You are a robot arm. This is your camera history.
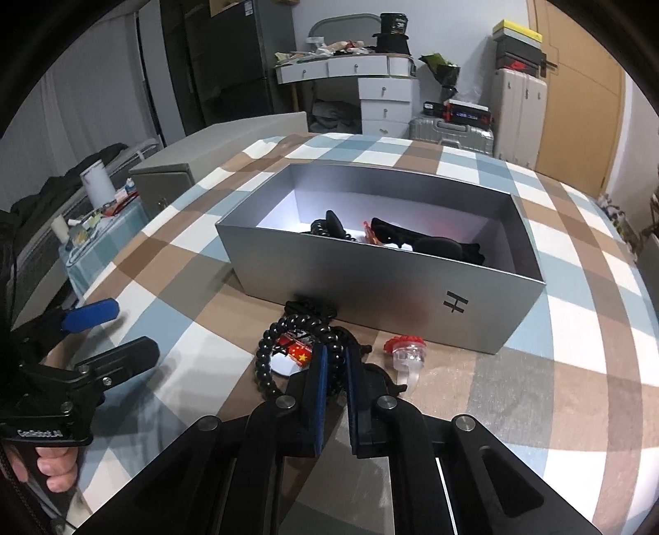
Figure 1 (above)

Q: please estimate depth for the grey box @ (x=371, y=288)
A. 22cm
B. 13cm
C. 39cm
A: B. 13cm
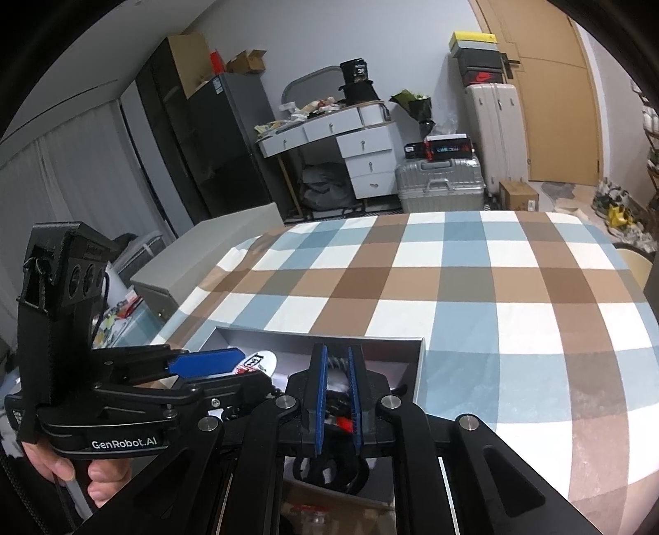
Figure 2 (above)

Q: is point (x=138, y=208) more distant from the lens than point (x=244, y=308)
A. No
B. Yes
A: B. Yes
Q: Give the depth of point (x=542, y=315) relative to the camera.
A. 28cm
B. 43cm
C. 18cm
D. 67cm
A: C. 18cm
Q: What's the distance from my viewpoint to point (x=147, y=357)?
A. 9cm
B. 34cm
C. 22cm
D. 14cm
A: D. 14cm
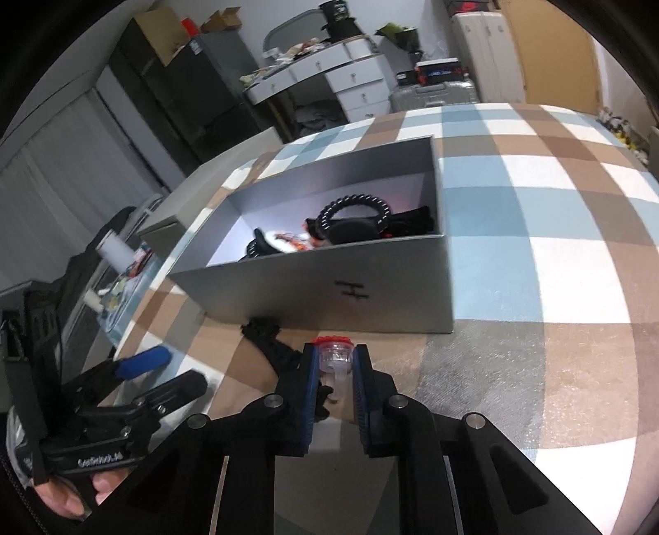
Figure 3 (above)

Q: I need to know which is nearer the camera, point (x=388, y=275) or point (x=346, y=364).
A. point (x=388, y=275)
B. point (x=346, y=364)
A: A. point (x=388, y=275)
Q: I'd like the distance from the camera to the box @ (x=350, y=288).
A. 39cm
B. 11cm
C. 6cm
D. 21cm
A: B. 11cm
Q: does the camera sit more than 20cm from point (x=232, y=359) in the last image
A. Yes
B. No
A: B. No
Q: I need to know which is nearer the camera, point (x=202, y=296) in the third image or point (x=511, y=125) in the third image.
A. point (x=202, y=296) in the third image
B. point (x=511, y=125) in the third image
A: A. point (x=202, y=296) in the third image
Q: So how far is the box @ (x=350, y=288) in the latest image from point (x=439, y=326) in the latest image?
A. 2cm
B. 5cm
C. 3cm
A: B. 5cm
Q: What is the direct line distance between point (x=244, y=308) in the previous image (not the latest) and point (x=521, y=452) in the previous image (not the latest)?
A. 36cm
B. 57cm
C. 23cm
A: A. 36cm
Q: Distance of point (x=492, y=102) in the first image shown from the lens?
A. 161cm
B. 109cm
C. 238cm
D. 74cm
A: B. 109cm
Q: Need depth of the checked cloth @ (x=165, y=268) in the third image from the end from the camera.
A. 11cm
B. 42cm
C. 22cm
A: C. 22cm
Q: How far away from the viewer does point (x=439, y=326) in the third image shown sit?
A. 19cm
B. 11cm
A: B. 11cm
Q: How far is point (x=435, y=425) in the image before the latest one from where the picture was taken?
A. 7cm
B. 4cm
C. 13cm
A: A. 7cm
